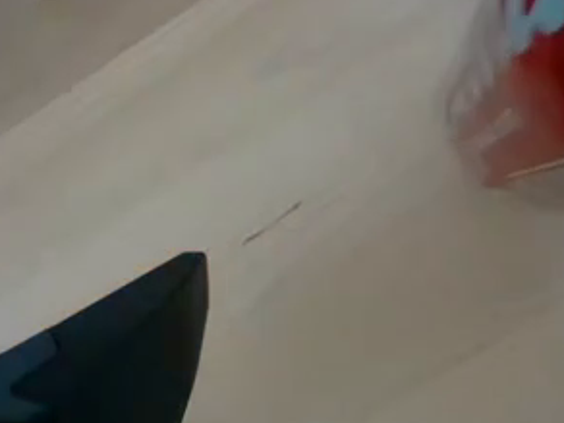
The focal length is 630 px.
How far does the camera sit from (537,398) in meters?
0.189

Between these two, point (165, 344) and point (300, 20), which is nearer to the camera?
point (165, 344)

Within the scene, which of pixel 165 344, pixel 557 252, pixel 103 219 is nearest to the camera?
pixel 165 344

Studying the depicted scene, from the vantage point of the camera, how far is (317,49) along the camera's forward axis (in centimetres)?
20.1

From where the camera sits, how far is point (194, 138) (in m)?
0.208

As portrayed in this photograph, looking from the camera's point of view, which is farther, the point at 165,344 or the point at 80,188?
the point at 80,188

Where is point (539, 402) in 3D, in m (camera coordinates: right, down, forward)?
(0.079, 0.058, 0.189)

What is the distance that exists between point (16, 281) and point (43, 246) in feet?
0.050

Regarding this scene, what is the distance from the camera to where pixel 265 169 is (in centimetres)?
20.4

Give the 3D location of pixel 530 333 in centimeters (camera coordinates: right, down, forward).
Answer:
(7.6, 3.7, 18.9)

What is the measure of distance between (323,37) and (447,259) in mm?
81

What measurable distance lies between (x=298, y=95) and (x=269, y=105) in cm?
1.0

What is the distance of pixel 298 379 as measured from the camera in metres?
0.203

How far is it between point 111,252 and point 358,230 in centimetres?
8.3

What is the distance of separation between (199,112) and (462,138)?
0.281ft

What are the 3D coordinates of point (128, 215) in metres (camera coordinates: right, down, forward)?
(-0.051, 0.001, 0.212)

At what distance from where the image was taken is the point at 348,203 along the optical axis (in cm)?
19.9

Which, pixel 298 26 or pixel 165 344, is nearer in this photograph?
pixel 165 344

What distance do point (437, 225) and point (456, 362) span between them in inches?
1.68

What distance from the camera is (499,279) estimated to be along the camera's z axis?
0.626ft

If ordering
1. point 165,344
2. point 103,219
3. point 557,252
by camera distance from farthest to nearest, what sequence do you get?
point 103,219, point 557,252, point 165,344

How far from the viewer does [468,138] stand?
7.56 inches

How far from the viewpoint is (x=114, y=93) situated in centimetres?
21.3
